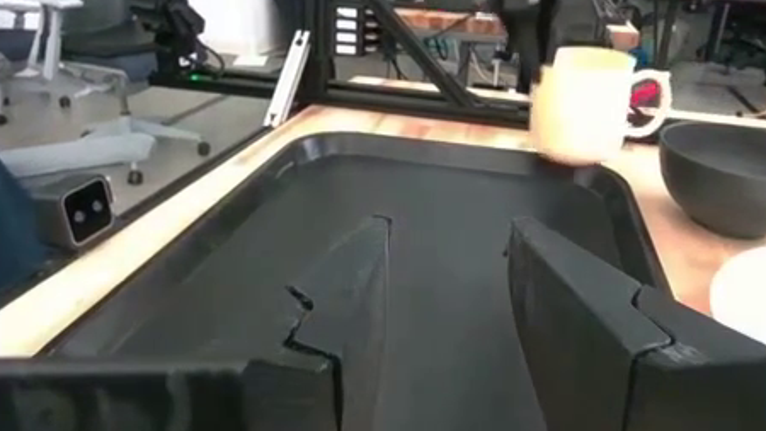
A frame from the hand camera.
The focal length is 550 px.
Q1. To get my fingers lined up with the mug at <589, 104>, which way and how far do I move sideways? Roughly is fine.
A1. Right 15 centimetres.

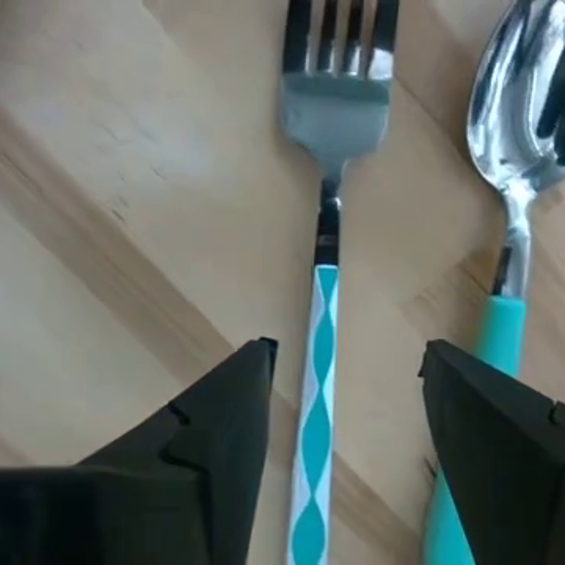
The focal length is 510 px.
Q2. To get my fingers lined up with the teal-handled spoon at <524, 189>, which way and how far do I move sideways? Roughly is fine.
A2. Right 5 centimetres.

